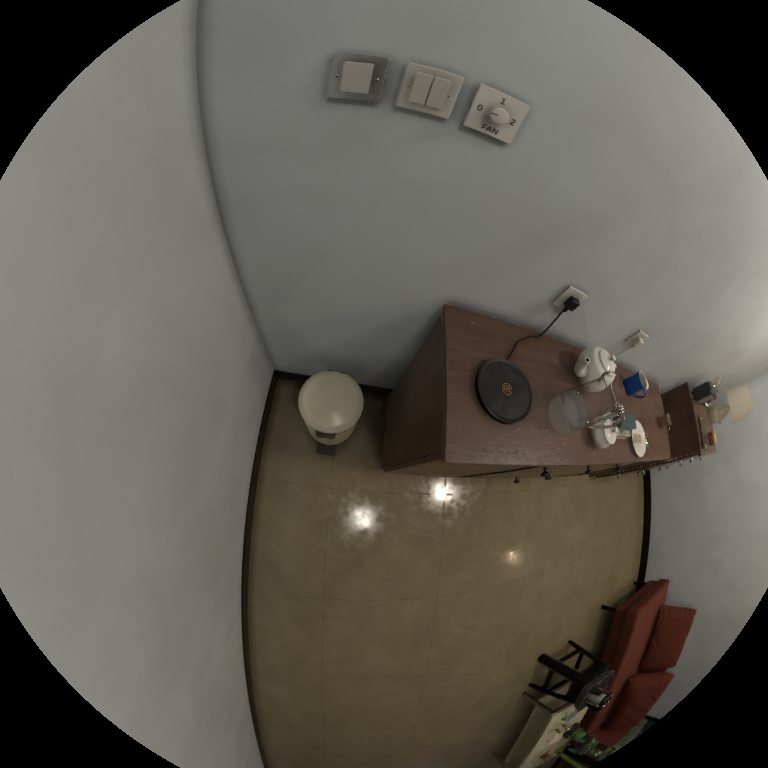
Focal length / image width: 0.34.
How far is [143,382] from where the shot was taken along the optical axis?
0.330 metres

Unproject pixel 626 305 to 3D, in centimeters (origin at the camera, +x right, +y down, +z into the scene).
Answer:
(74.3, -24.1, 53.2)

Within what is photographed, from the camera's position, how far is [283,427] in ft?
4.075

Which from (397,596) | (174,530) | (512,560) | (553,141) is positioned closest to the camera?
(553,141)

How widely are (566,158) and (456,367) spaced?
0.527m

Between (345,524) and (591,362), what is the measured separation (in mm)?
1215

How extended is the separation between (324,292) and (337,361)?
1.423 ft

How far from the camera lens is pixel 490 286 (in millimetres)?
612

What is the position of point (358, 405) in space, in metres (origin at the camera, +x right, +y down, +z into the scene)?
(-0.096, 0.081, 0.976)

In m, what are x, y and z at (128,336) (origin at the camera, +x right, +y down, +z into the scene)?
(-0.411, -0.076, 0.273)

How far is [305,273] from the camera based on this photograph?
2.078 feet

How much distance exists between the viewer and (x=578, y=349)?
0.760 m

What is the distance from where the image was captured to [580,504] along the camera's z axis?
1.395m

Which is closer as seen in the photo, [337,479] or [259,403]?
[259,403]

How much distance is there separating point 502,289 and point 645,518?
2.956 meters

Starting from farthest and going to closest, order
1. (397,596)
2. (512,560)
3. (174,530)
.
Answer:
(512,560) → (397,596) → (174,530)

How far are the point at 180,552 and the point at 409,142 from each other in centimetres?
100.9

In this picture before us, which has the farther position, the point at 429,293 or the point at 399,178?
the point at 429,293

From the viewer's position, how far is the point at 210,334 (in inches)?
22.19

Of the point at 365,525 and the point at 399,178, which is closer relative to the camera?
the point at 399,178

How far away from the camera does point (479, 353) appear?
0.644 meters

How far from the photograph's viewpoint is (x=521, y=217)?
1.336ft

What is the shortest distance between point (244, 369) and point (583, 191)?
109.0 centimetres
